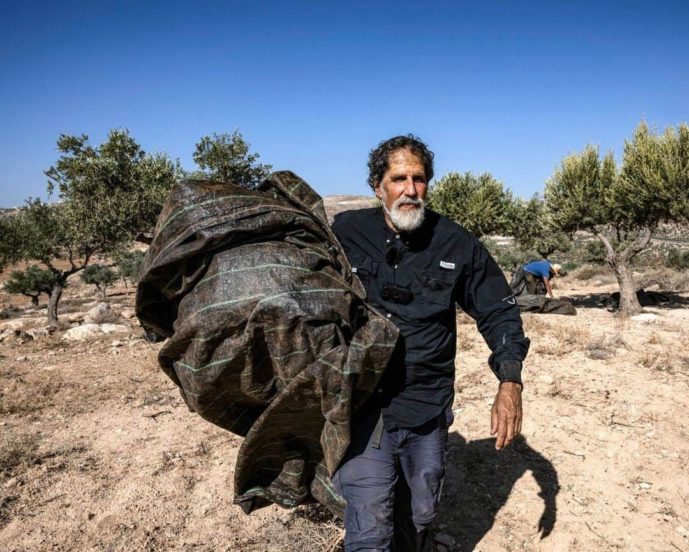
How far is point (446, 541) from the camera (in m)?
3.141
